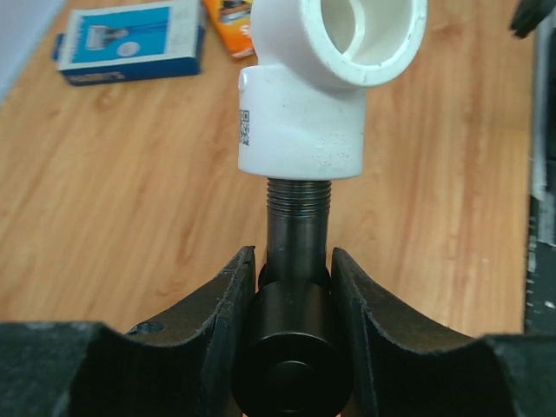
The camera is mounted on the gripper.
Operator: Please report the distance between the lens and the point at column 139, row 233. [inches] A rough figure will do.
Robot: around 18 inches
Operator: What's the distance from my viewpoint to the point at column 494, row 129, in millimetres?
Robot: around 439 millimetres
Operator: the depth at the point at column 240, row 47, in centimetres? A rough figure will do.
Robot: around 51 centimetres
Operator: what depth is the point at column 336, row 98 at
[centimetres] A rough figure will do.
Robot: around 10 centimetres
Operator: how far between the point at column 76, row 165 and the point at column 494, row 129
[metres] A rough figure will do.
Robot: around 0.53 metres
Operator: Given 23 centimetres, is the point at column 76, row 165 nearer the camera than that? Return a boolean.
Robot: false
